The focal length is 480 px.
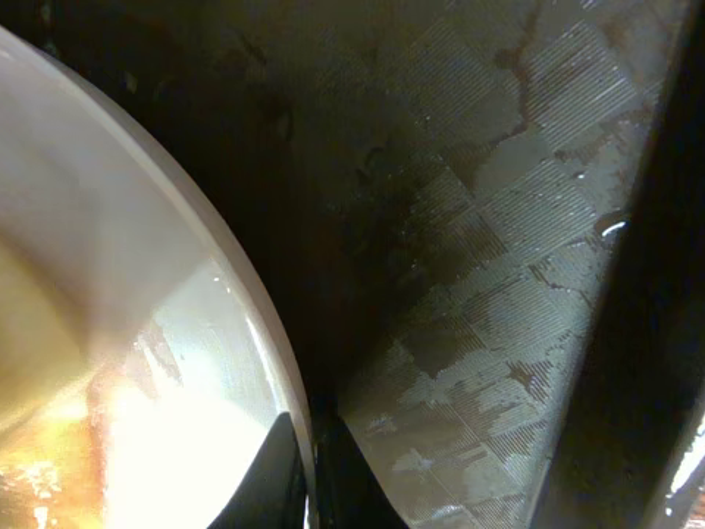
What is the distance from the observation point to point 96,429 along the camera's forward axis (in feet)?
0.375

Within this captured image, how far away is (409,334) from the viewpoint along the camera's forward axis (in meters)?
0.088

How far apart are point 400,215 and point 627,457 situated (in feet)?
0.195

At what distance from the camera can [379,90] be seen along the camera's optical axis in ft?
0.243

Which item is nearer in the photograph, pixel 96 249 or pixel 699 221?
pixel 699 221

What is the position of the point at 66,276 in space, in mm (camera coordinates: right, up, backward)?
(-63, -3, -100)

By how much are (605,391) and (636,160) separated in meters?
0.039

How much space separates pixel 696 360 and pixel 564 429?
23mm

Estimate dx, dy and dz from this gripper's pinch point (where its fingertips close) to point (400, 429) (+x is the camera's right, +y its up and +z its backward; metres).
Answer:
(0.018, 0.002, -0.001)

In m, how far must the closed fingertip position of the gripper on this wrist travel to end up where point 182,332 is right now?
0.034

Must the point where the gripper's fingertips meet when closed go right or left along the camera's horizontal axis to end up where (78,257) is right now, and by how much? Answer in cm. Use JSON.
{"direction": "left", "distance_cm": 5.0}

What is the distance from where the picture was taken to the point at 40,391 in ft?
0.355

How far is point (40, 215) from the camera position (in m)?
0.095

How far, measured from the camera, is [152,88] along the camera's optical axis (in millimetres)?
81

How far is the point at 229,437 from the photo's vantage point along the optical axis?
0.337 feet

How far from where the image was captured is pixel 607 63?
2.65 inches

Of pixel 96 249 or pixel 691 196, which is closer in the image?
pixel 691 196

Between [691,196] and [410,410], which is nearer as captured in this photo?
[691,196]

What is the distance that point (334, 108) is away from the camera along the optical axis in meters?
0.076

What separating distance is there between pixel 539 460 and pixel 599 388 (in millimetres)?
18

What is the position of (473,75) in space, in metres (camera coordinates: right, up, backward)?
(0.017, 0.027, -0.071)

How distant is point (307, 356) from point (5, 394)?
7.4 cm

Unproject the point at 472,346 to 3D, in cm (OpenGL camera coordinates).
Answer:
(2.1, -1.4, -8.6)

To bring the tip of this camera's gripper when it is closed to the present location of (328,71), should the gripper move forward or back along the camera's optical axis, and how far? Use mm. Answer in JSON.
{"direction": "back", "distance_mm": 20}
